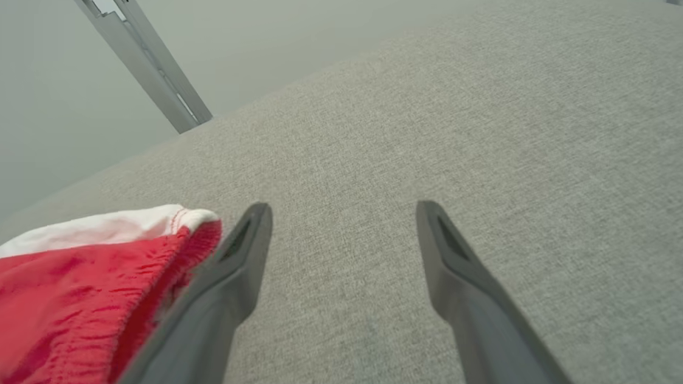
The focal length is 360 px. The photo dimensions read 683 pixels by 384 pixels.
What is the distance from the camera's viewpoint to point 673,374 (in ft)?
0.349

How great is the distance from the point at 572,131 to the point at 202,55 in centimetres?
58.1

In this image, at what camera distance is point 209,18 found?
22.45 inches

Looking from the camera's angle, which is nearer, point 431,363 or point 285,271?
point 431,363

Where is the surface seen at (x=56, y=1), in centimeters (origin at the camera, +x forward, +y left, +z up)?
(50.5, 42.0, 28.1)

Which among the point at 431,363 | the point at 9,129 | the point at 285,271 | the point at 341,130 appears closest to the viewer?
the point at 431,363

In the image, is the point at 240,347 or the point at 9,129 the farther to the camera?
the point at 9,129

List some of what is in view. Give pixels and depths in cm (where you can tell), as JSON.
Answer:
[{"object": "garment", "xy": [29, 318]}, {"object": "metal bar", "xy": [116, 23], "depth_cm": 54.1}]

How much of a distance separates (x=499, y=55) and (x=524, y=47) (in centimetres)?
1.7

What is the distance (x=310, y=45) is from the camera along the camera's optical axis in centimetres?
62.9

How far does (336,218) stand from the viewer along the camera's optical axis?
0.191 m

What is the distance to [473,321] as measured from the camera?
0.073m

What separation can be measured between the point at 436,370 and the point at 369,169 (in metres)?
0.112

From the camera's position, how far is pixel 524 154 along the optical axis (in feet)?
0.595

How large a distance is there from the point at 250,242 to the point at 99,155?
71.6 centimetres

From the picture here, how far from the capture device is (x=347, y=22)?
61.9 centimetres

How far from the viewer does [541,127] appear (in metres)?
0.191

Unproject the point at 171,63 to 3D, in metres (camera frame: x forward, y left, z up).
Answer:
(0.599, 0.287, 0.218)
